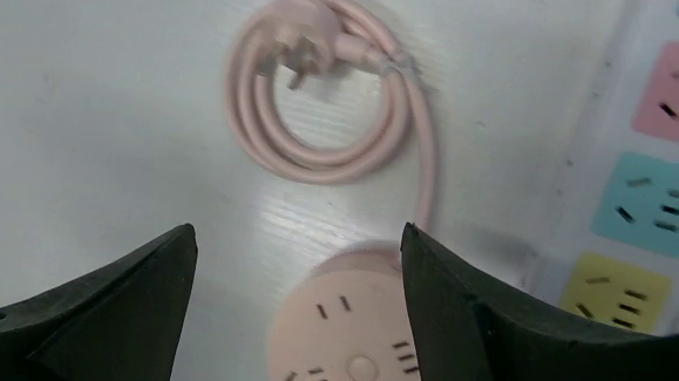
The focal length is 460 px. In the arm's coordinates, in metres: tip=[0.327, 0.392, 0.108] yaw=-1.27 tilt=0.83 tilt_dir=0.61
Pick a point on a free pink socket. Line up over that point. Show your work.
Free pink socket: pixel (657, 117)
Spot straight below the gripper: (362, 199)
Offset right in the picture ≈ 0.118 m
Offset up in the picture ≈ 0.040 m
Picture right, in the arm's axes = (cos(yaw), sin(yaw)) = (cos(-1.27), sin(-1.27)) = (0.296, -0.955)
Picture up, in the arm's axes = (-sin(yaw), cos(yaw)) = (0.955, 0.296)
Move = offset right × picture right + offset up × picture up = 0.118 × (0.296, -0.955) + 0.040 × (0.955, 0.296) = (0.073, -0.101) m
Target = tip + move = (0.327, 0.392) + (0.073, -0.101) = (0.400, 0.291) m
Length of the move = √(0.073² + (-0.101)²) = 0.125 m
Lined up before moving (within 0.02 m)? 0.125 ≥ 0.02, so no
